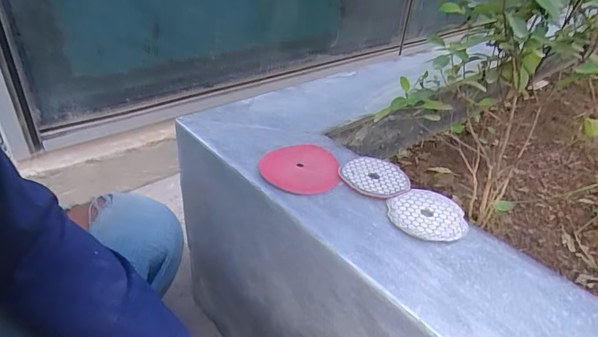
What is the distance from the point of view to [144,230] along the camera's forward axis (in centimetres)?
41.6

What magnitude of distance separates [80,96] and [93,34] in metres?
0.14

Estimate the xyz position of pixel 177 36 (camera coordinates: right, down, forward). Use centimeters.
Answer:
(-29.7, -32.4, 98.2)

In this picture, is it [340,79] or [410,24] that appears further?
[410,24]

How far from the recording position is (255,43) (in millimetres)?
1080

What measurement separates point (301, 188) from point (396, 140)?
31.7 cm

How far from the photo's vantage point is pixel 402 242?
15.45 inches

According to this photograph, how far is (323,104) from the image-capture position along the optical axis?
642mm

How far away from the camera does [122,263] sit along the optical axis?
37.3 centimetres

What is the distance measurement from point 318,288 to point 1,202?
11.35 inches

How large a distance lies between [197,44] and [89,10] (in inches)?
9.73

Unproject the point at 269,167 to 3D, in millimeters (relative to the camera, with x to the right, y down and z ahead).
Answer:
(-35, -2, 473)

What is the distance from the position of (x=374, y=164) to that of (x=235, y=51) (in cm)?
68.8

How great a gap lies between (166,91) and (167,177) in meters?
0.22

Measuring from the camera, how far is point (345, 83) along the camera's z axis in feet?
2.33

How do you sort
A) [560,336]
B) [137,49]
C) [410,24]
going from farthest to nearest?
[410,24]
[137,49]
[560,336]

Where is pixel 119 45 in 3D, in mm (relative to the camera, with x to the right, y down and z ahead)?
(-405, -277, 904)

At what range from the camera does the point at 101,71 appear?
0.92 metres

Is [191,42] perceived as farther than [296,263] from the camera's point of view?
Yes

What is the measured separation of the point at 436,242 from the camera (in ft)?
1.30

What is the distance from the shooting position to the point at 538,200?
0.63 m

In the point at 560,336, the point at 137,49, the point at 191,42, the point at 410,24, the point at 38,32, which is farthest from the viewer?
the point at 410,24

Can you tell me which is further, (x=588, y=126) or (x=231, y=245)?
(x=231, y=245)
